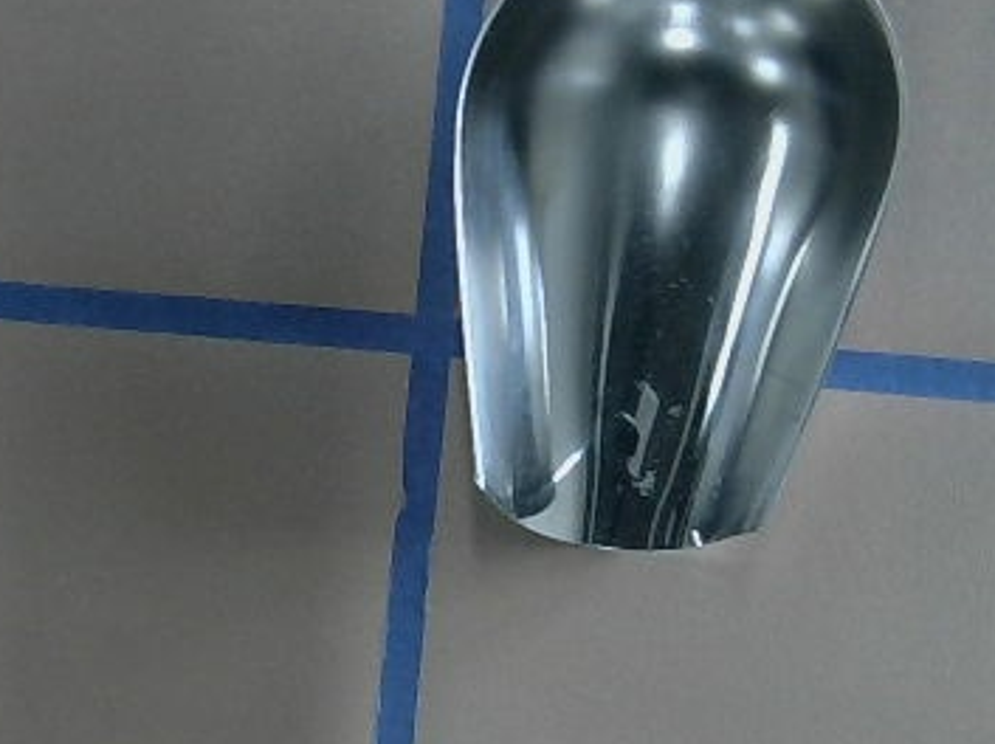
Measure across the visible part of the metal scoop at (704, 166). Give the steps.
True size ≈ 9.6 cm
Endpoints: (455, 166), (892, 166)
Size in the image = 892 − 455 = 437 px
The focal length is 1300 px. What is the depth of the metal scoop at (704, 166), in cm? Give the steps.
Distance from the camera = focal length × true size ÷ size in the image = 1300 × 9.6 ÷ 437 = 28.6 cm
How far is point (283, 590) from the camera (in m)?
0.33
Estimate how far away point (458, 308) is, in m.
0.33
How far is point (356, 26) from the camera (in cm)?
33.2
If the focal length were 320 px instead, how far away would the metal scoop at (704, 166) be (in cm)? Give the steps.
Distance from the camera = focal length × true size ÷ size in the image = 320 × 9.6 ÷ 437 = 7.0 cm
